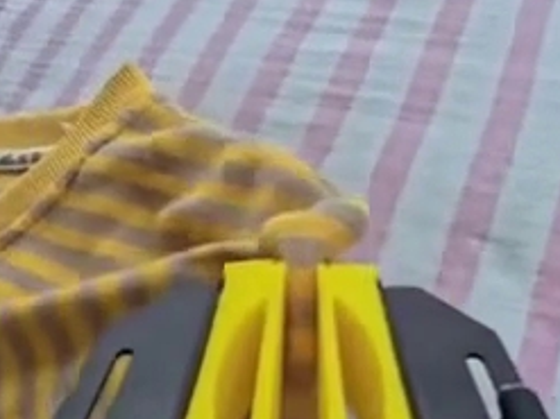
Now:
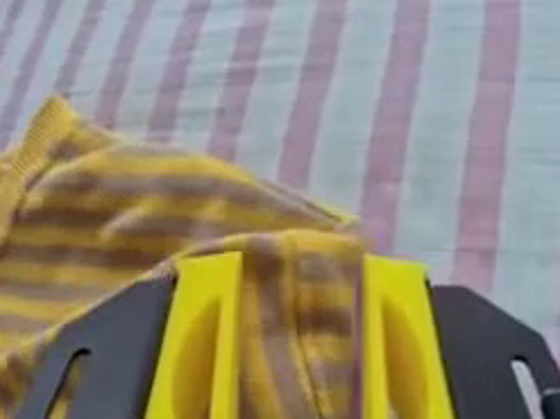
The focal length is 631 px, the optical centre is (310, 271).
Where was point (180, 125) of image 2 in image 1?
[266, 131]
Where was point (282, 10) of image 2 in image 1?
[387, 46]
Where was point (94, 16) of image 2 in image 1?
[187, 5]
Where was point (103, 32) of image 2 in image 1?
[195, 23]
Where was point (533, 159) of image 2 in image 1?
out of view
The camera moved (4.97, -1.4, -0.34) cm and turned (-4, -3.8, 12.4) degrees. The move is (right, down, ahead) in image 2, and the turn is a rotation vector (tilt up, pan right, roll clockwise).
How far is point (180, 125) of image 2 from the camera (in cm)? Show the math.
Same point in image 1: (266, 131)
Lens distortion: small
With the camera's turn undone = (266, 131) rotated by (4, 3.8, -12.4) degrees = (273, 93)
Parallax in x = 273 - 180 = 93 px
Pixels from centre = 273 - 310 = -37 px
Depth = (focal length * move right - pixels from centre * move ahead) / parallax = (631 * 4.97 - (-37) * (-0.34)) / 93 = (3136.07 - 12.58) / 93 = 3123.49 / 93 = 33.6 cm
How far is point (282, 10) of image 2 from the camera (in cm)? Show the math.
Same point in image 1: (387, 46)
Lens distortion: too large to triangulate
Depth ~ 32.8 cm
